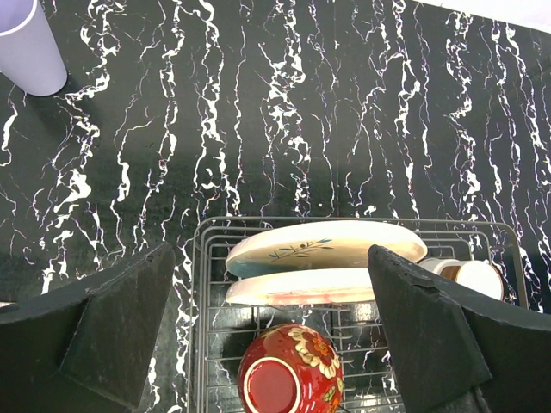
- Which side edge of the image, left or right, would the lilac tumbler reach first if pushed sideways along the shortest route out?
- Left
- Placing a thin print of this photo face down on a lightbox and looking down through the paper, which side would the cup appear on: right or left?
- Left
- If the cup were pushed to the left in the image, would it end up nearer the photo's centre?
- Yes
- If the camera pans left, will the lilac tumbler drift toward the middle of the frame?
- Yes
- Plotting raw top-origin pixel (x, y) centers on a standard y-up chart, which point sits nearer the chart's top, the lilac tumbler or the cup?
- The cup
